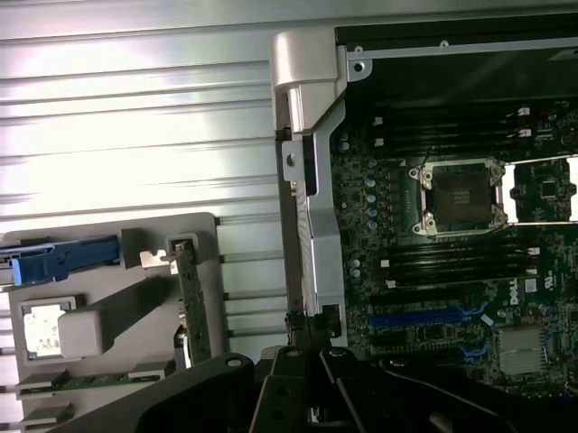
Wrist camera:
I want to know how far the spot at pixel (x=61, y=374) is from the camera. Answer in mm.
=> I'd estimate 357 mm.
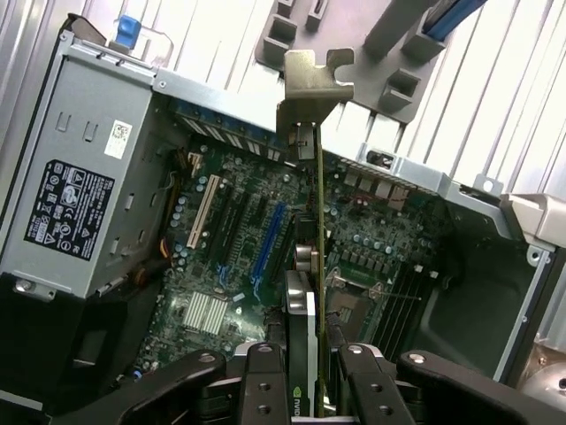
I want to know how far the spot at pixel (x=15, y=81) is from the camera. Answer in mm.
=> I'd estimate 392 mm.
